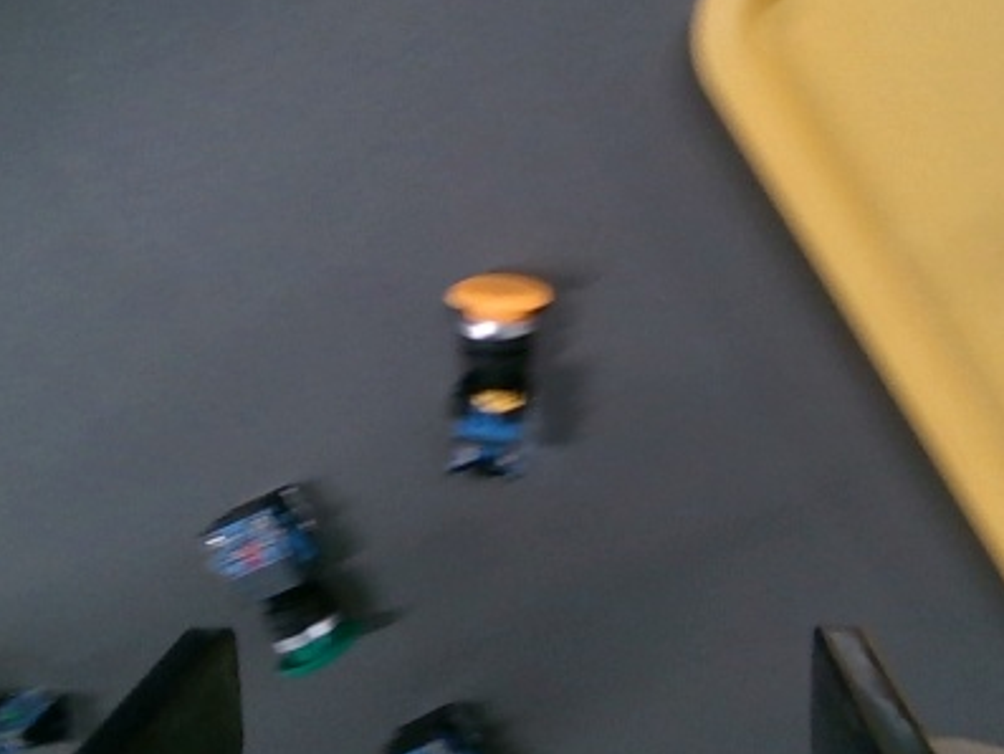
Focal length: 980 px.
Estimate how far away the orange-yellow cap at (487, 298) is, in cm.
39.8
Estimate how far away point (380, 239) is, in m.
0.412
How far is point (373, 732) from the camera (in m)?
0.479
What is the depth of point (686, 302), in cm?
40.6
